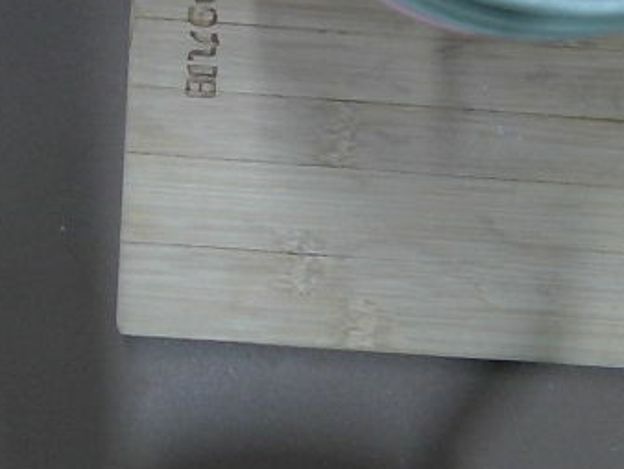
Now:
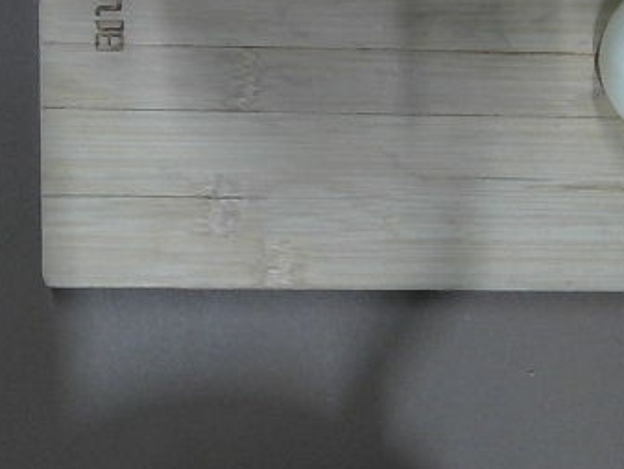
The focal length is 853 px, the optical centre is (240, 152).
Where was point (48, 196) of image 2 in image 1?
[128, 243]
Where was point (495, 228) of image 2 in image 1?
[592, 302]
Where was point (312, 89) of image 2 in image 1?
[410, 148]
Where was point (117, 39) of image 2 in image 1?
[208, 85]
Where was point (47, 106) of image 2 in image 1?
[132, 150]
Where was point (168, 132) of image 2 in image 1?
[256, 184]
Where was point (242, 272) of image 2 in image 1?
[323, 332]
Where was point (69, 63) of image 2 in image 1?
[157, 108]
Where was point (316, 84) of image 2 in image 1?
[414, 142]
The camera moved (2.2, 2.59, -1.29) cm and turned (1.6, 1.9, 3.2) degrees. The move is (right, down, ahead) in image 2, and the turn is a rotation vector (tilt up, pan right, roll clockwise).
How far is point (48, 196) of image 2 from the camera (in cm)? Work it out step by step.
Match in image 1: (128, 243)
Lens distortion: small
With the camera's turn undone = (128, 243) rotated by (-1.6, -1.9, -3.2) degrees = (105, 275)
Parallax in y = 275 - 196 = 79 px
Pixels from centre = 275 - 152 = 123 px
Depth = (focal length * move down - pixels from centre * move ahead) / parallax = (853 * 2.59 - 123 * (-1.29)) / 79 = (2209.27 - (-158.67)) / 79 = 2367.94 / 79 = 30.0 cm
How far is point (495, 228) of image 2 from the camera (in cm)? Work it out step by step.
Match in image 1: (592, 302)
Lens distortion: small
With the camera's turn undone = (592, 302) rotated by (-1.6, -1.9, -3.2) degrees = (569, 306)
Parallax in y = 306 - 228 = 78 px
Pixels from centre = 306 - 152 = 154 px
Depth = (focal length * move down - pixels from centre * move ahead) / parallax = (853 * 2.59 - 154 * (-1.29)) / 78 = (2209.27 - (-198.66)) / 78 = 2407.93 / 78 = 30.9 cm
